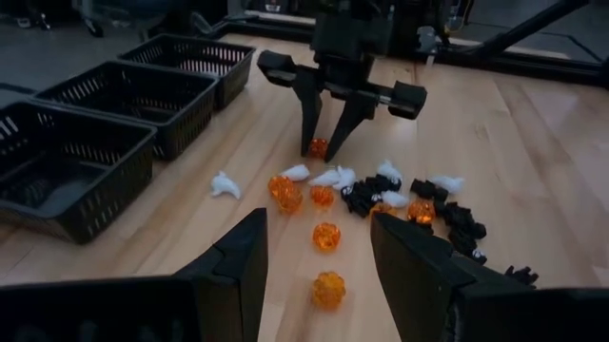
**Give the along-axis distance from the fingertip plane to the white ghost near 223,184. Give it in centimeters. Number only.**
16.8

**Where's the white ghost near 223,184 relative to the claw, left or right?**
left

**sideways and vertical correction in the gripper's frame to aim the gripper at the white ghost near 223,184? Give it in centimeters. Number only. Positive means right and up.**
(-8.8, -5.1)

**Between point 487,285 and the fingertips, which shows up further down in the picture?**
point 487,285

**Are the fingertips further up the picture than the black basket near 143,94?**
no

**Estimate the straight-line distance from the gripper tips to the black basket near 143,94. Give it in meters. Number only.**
0.376

